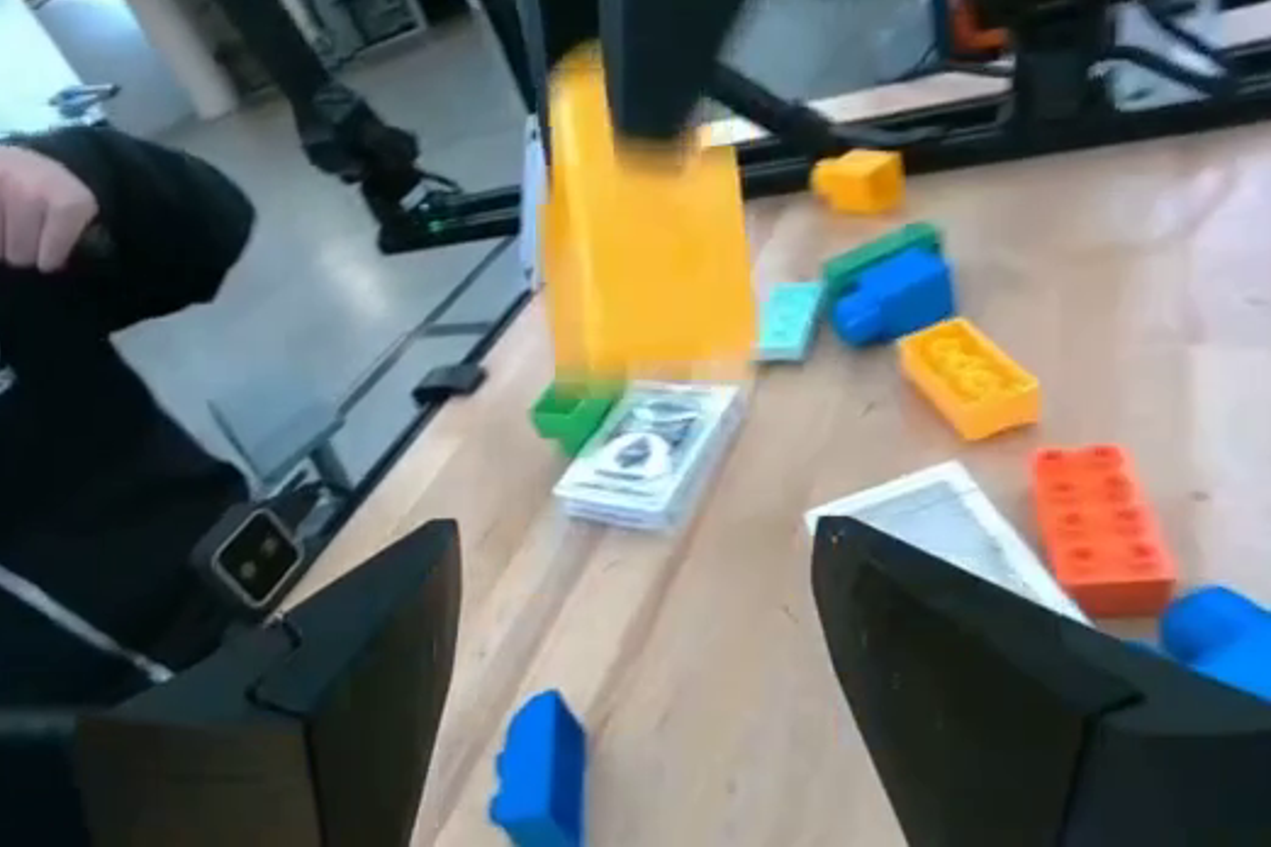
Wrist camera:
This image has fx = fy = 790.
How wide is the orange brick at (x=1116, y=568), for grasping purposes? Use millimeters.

37 millimeters.

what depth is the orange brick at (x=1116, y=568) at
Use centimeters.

25.7 centimeters.

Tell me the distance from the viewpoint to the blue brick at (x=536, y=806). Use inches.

10.3 inches.

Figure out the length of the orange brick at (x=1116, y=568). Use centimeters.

6.5 centimeters.

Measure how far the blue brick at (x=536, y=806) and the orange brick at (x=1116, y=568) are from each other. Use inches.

8.2 inches.

